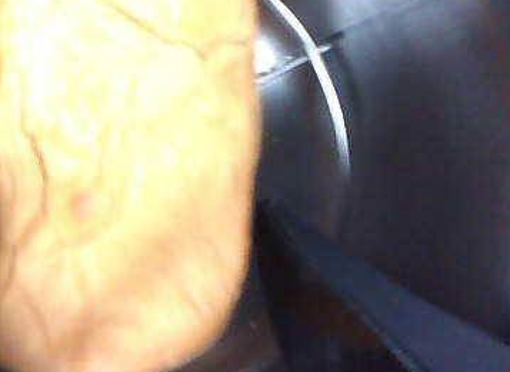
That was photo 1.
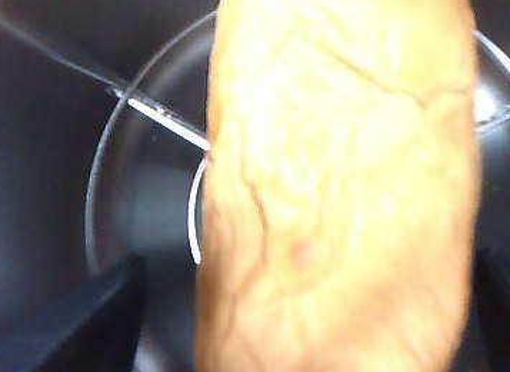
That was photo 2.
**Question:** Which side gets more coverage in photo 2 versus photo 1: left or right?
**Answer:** left

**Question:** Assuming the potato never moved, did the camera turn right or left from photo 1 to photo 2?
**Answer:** left

